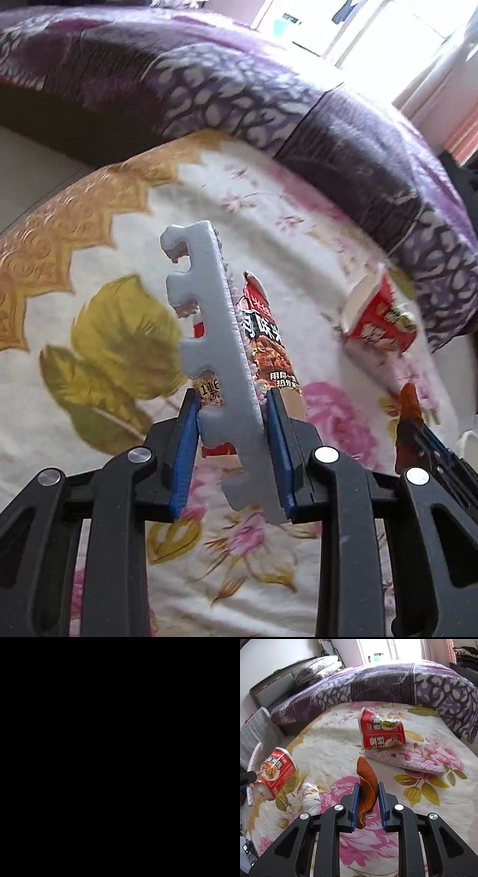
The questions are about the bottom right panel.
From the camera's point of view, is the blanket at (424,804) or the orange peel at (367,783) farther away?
The blanket
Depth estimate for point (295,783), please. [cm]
24.2 cm
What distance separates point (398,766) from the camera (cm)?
18.5 cm
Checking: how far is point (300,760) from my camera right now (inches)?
11.6 in
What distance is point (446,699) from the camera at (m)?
0.256 m
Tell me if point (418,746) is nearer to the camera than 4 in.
No
